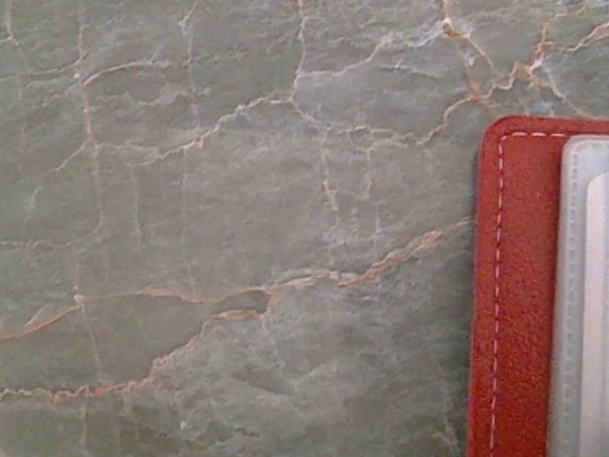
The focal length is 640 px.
**Question:** For this image, determine the depth of the spot at (527, 18).
**Answer:** 4.5 inches.

**Question:** For this image, determine the depth of the spot at (146, 420).
**Answer:** 4.6 inches.

**Question:** For this image, determine the depth of the spot at (351, 84).
**Answer:** 4.6 inches.

**Question:** For this image, determine the depth of the spot at (325, 360).
**Answer:** 4.4 inches.

**Question:** For this image, determine the depth of the spot at (588, 144).
**Answer:** 4.1 inches.

**Question:** For this image, determine the depth of the spot at (467, 13).
**Answer:** 4.6 inches.

**Question:** How far back from the lens is the spot at (354, 251)?
**Answer:** 4.5 inches.

